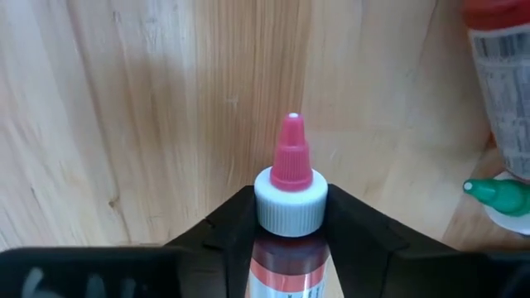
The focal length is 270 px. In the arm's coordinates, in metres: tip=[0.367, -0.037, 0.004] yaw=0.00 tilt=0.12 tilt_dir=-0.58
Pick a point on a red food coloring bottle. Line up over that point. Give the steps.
Red food coloring bottle: at (285, 265)
Spot straight below the gripper: (291, 198)
Gap right in the picture ≈ -0.006 m
Gap up in the picture ≈ -0.012 m
Picture right, in the arm's axes = (cos(yaw), sin(yaw)) = (cos(0.00), sin(0.00)) = (1.000, 0.000)
Picture up, in the arm's axes = (-sin(yaw), cos(yaw)) = (0.000, 1.000)
Move = gap right · picture right + gap up · picture up = -0.006 · (1.000, 0.000) + (-0.012) · (0.000, 1.000) = (-0.006, -0.012) m
Goal = tip + move = (0.367, -0.037) + (-0.006, -0.012) = (0.361, -0.049) m
Length of the move = √((-0.006)² + (-0.012)²) = 0.013 m
Lined up before moving (within 0.02 m)? 0.013 < 0.02, so yes
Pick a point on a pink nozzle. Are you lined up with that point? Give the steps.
Pink nozzle: at (291, 153)
Spot straight below the gripper: (291, 198)
Gap right in the picture ≈ -0.003 m
Gap up in the picture ≈ 0.025 m
Picture right, in the arm's axes = (cos(yaw), sin(yaw)) = (cos(0.00), sin(0.00)) = (1.000, 0.000)
Picture up, in the arm's axes = (-sin(yaw), cos(yaw)) = (0.000, 1.000)
Move = gap right · picture right + gap up · picture up = -0.003 · (1.000, 0.000) + 0.025 · (0.000, 1.000) = (-0.003, 0.025) m
Goal = tip + move = (0.367, -0.037) + (-0.003, 0.025) = (0.364, -0.012) m
Length of the move = √((-0.003)² + 0.025²) = 0.025 m
Lined up (within 0.02 m)? 0.025 ≥ 0.02, so no
